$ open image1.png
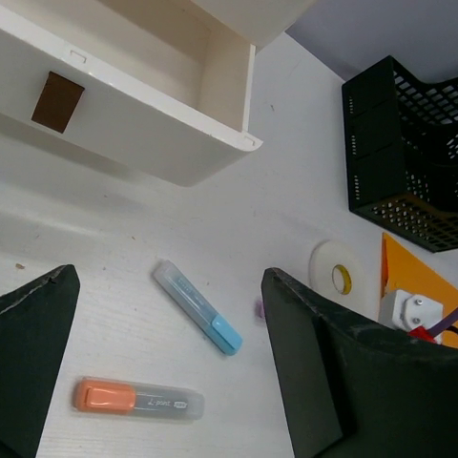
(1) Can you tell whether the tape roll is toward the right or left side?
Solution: right
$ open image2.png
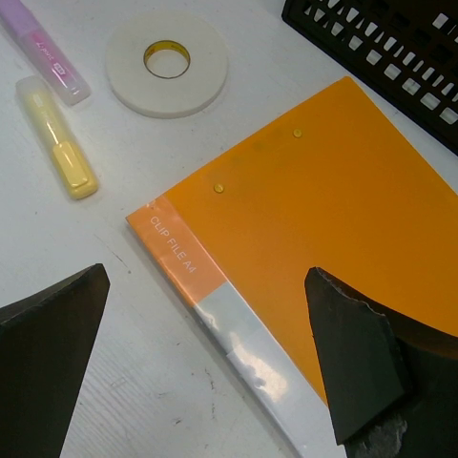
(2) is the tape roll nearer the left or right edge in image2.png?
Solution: left
